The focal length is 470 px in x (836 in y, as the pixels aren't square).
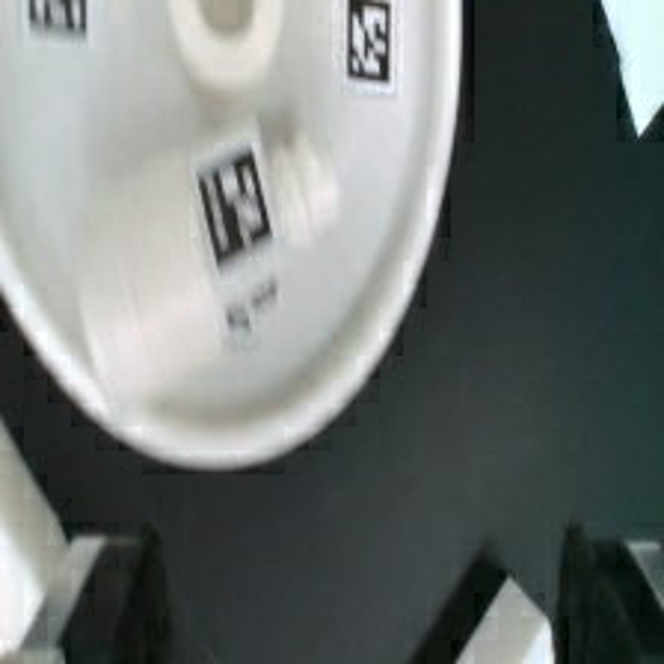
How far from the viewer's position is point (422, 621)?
233 millimetres

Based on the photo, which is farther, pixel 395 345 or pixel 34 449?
pixel 395 345

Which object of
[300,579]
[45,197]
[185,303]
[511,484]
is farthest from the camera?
[511,484]

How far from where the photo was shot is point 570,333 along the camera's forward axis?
24.8cm

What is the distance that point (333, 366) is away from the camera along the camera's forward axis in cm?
20.3

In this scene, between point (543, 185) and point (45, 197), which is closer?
point (45, 197)

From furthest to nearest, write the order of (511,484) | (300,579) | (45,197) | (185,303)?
(511,484), (300,579), (45,197), (185,303)

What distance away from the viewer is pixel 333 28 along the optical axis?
0.669ft

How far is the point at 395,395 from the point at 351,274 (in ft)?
0.130

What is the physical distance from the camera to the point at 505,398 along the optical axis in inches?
9.41

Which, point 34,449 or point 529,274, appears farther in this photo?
point 529,274

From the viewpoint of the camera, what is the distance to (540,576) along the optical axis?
25.1 cm

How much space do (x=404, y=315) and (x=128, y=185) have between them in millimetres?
122

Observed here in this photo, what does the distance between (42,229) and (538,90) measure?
22.5cm

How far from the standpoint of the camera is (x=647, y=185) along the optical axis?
25.5 centimetres

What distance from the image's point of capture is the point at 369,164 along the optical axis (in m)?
0.213

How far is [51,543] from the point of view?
0.572 ft

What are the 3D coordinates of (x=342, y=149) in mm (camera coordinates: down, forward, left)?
(-45, 209, -2)

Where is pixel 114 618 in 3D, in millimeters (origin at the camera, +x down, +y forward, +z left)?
(24, 68, 32)

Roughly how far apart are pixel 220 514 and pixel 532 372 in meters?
0.160

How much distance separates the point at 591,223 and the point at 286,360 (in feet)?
0.544

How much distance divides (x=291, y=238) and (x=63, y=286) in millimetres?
90

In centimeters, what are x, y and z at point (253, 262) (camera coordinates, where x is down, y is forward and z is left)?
(-1.2, 16.1, 2.9)
